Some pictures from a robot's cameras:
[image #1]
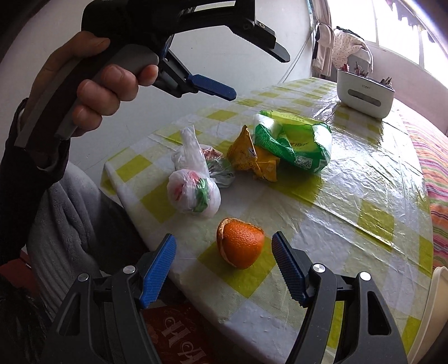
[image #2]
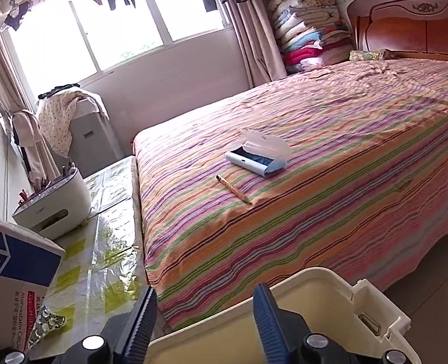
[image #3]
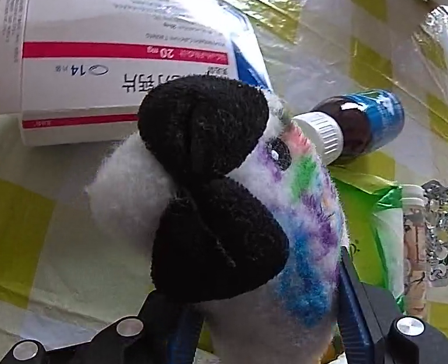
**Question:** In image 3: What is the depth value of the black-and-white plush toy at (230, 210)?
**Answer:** 0.075 m.

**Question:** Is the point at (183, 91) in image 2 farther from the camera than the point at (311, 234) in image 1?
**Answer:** Yes.

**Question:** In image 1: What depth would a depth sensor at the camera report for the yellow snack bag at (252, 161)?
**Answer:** 0.182 m.

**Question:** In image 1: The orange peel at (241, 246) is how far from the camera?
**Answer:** 0.114 m.

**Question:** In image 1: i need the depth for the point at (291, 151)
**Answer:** 0.185 m.

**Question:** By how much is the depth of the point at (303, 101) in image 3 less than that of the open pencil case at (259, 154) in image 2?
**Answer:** 0.289 m.

